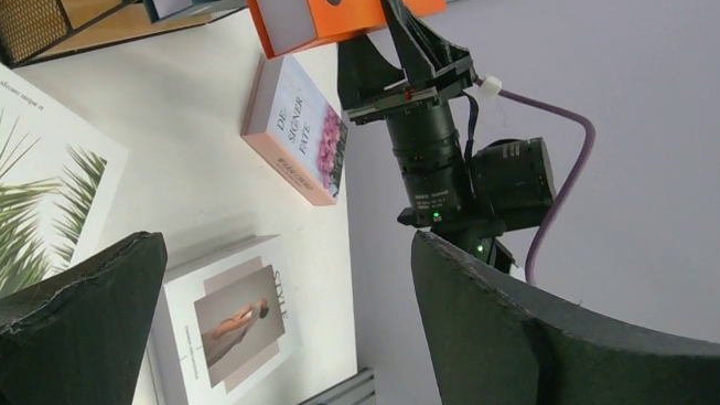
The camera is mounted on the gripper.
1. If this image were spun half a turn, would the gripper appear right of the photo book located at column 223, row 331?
no
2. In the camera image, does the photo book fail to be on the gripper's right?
yes
